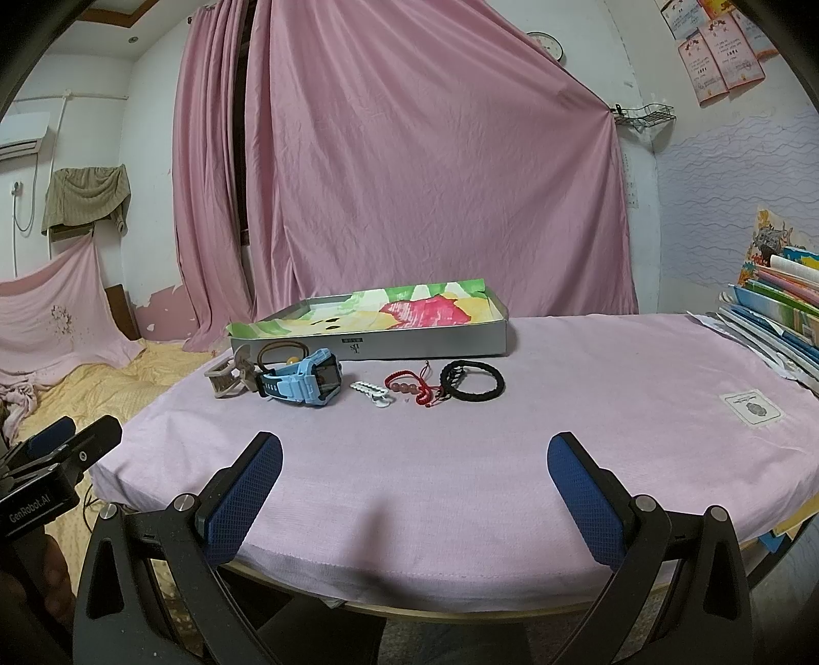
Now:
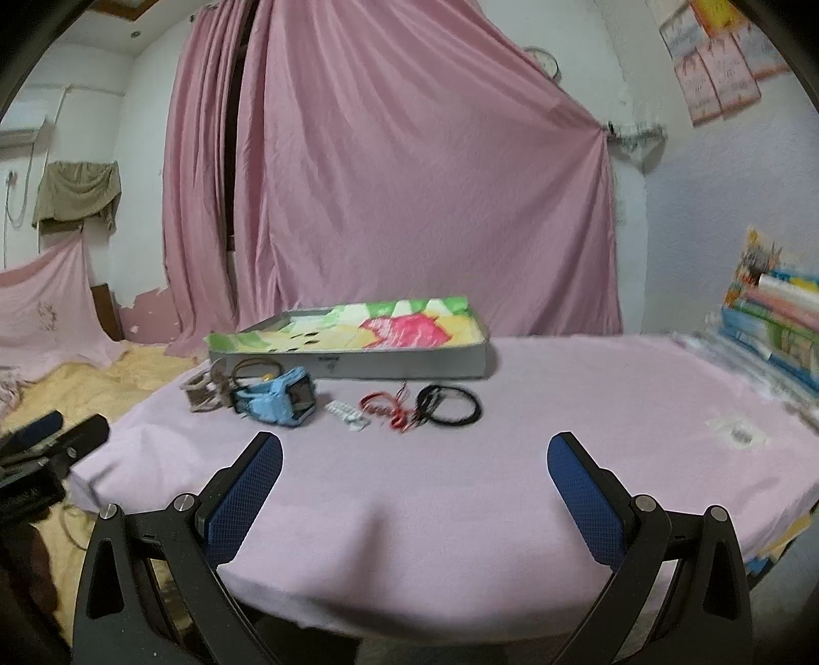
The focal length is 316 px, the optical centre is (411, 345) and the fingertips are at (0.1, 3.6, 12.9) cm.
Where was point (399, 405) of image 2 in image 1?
[423, 382]
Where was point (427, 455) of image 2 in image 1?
[449, 430]
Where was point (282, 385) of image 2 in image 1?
[308, 365]
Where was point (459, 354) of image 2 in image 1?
[479, 333]
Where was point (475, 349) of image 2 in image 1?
[495, 327]
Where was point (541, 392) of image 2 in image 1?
[560, 368]
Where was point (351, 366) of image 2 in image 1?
[375, 347]
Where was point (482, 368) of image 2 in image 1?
[503, 346]
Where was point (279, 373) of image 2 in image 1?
[304, 355]
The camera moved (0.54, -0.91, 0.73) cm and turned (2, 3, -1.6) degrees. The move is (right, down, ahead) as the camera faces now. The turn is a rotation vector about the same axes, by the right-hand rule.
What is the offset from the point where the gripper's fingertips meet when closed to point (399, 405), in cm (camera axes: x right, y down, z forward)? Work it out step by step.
In image 1: (423, 382)
Lens distortion: small
Corrected for the turn = (423, 382) rotated by (-2, -3, 1.6) degrees = (405, 393)
Shift in y = 393 - 405 = -12 px
Pixels from centre = 393 - 345 = 48 px
Depth = (focal length * move down - pixels from centre * move ahead) / shift = (316 * (-0.91) - 48 * 0.73) / (-12) = (-287.56 - 35.04) / (-12) = -322.6 / (-12) = 26.9 cm
Right of the camera = (x - centre x) * depth / focal length = (399 - 411) * 26.9 / 316 = -1.0 cm
Down from the camera = (y - centre y) * depth / focal length = (405 - 345) * 26.9 / 316 = 5.1 cm
Offset = (right, down, depth) - fingertips = (-1.0, 5.1, 26.9) - (0.1, 3.6, 12.9) = (-1.1, 1.5, 14.0) cm
If I closed now, would that point be between the fingertips? no
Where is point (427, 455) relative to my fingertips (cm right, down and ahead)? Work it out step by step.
In image 1: (449, 430)
Lens distortion: too large to triangulate
Estimated depth: about 21.0 cm
Right of the camera: about 1.1 cm
Down from the camera: about 7.7 cm
Offset = (right, down, depth) - fingertips = (1.1, 7.7, 21.0) - (0.1, 3.6, 12.9) = (1.0, 4.1, 8.1) cm
If I closed now, would that point be between the fingertips? no
